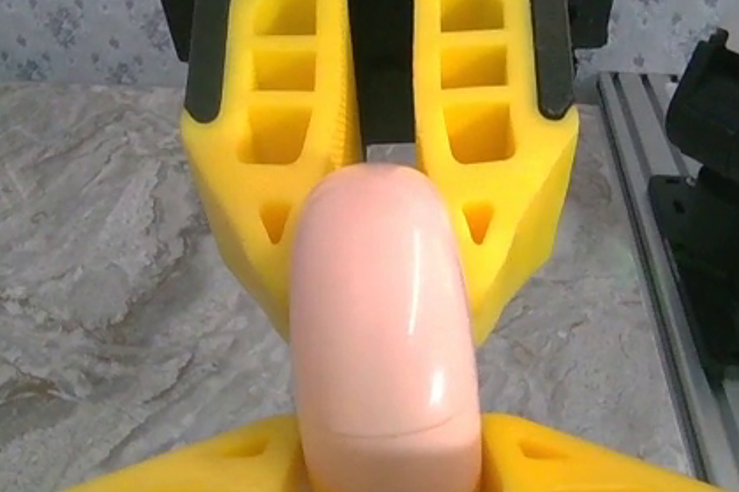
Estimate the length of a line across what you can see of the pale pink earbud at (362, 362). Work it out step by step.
Real size ≈ 1.9 cm
Edges: (296, 369), (473, 352)
Size in pixels = √((473 - 296)² + (369 - 352)²) = 178 px
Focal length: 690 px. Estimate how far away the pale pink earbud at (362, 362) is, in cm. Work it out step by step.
Distance from the camera = focal length · real size / size in pixels = 690 · 1.9 / 178 = 7.4 cm
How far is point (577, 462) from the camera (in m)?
0.073
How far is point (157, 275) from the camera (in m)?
0.464
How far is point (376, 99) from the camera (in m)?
0.168
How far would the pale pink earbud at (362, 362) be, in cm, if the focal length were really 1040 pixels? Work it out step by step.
Distance from the camera = focal length · real size / size in pixels = 1040 · 1.9 / 178 = 11.1 cm
